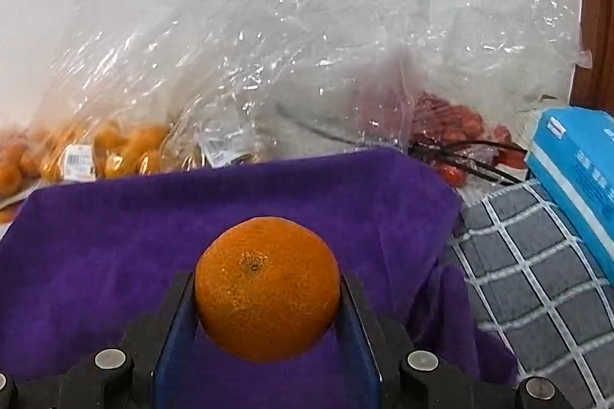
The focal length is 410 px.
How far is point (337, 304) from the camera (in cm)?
10.5
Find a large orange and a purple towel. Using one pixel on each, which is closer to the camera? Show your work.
Large orange: pixel (267, 279), depth ≈ 9.9 cm
Purple towel: pixel (89, 256), depth ≈ 30.5 cm
Depths: 9.9 < 30.5
Closer to the camera: large orange
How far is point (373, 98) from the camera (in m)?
0.30
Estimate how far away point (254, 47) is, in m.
0.32
